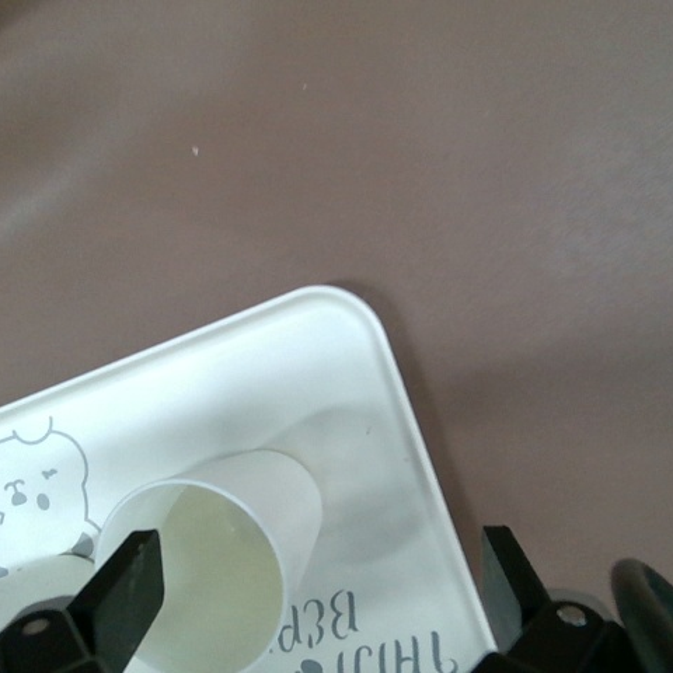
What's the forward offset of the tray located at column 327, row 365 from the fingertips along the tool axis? 10.6 cm
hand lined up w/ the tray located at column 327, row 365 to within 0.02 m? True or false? false
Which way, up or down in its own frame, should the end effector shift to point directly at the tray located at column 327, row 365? up
